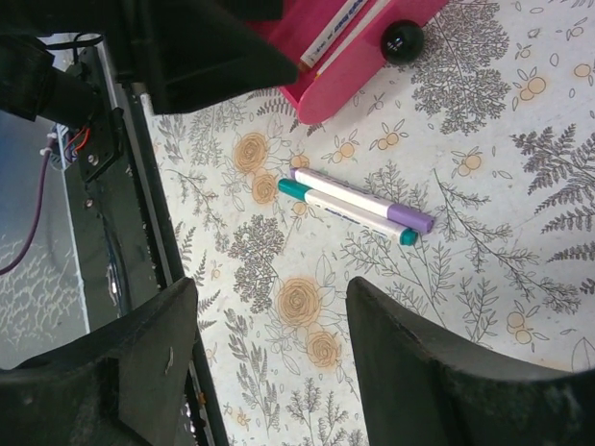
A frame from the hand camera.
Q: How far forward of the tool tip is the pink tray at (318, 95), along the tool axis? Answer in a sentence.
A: The gripper's remaining advance to be level with the pink tray at (318, 95) is 20 cm.
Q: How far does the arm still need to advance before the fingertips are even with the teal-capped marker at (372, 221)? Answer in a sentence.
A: Looking down the gripper's axis, the fingertips are behind the teal-capped marker at (372, 221) by 12 cm.
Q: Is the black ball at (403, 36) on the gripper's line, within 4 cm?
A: No.
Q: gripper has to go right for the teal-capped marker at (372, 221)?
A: Yes.
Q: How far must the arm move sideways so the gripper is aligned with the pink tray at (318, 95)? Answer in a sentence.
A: Relative to the jaws, the side-to-side position of the pink tray at (318, 95) is 3 cm right.
